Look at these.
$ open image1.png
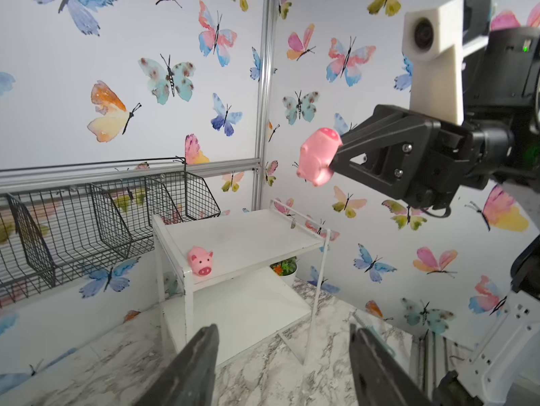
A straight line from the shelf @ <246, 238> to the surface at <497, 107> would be 377 mm long.
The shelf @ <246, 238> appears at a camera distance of 440 mm.
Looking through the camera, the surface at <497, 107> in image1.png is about 188 mm away.
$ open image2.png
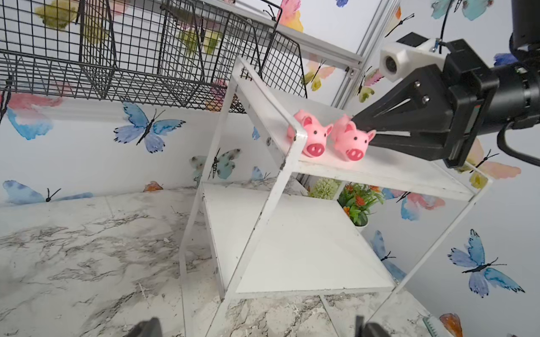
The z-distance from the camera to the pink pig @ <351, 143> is 255 mm.
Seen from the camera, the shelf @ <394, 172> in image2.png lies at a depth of 316 mm.
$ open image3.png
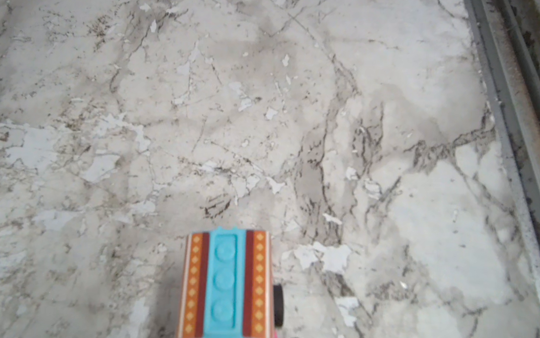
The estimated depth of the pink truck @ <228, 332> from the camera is 80 mm.
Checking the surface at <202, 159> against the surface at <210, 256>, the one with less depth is the surface at <210, 256>.
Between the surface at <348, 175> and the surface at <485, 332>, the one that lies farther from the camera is the surface at <348, 175>.
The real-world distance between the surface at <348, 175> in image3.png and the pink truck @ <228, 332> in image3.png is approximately 92 mm.
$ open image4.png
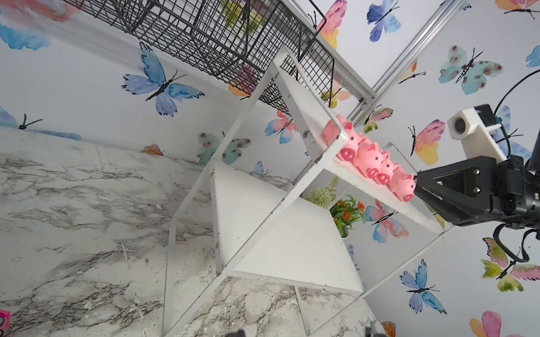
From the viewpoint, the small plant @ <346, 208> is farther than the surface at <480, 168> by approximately 397 mm.
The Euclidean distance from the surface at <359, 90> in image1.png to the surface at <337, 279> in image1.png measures 633 mm.
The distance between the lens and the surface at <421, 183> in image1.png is 172 mm.
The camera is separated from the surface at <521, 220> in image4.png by 239 mm.
